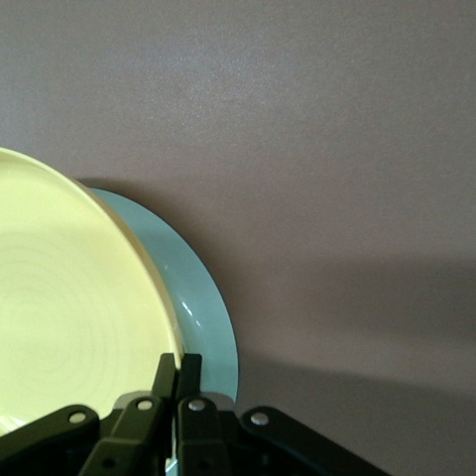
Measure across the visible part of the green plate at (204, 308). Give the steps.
True size ≈ 10.4 cm
Edge pixels: (134, 201), (237, 389)
Size in pixels = √((237 - 134)² + (389 - 201)²) = 214 px
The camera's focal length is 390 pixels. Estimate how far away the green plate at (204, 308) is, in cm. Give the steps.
Distance = focal length · true size / size in pixels = 390 · 10.4 / 214 = 19.0 cm
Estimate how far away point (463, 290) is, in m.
0.150
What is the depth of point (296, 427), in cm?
10.7
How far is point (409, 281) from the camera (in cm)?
15.7
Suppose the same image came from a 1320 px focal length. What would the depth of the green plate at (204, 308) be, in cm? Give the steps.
Distance = focal length · true size / size in pixels = 1320 · 10.4 / 214 = 64.1 cm
